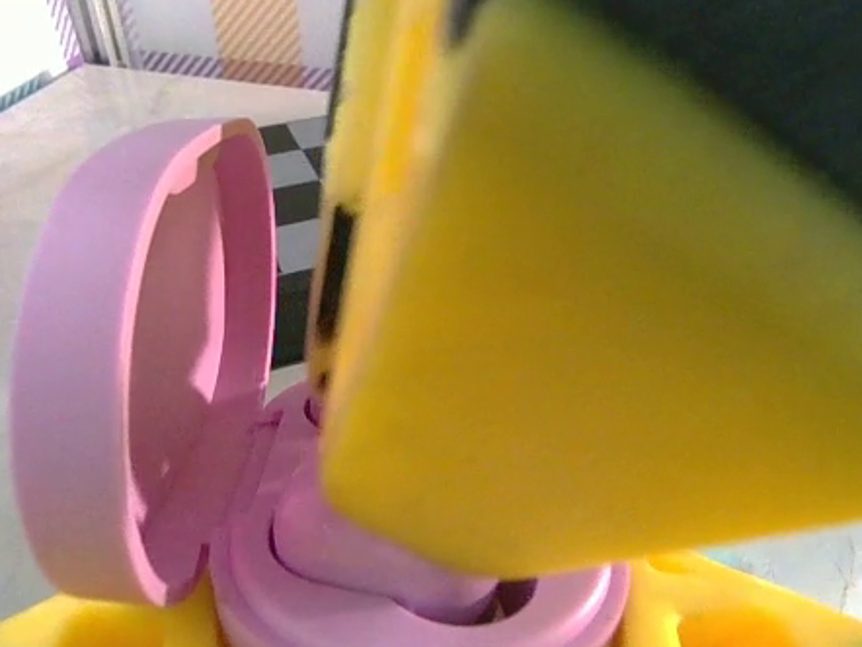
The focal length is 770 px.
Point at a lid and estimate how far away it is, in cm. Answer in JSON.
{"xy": [125, 365], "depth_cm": 4.9}
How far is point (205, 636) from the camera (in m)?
0.063
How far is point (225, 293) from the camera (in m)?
0.099
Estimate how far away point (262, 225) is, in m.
0.098
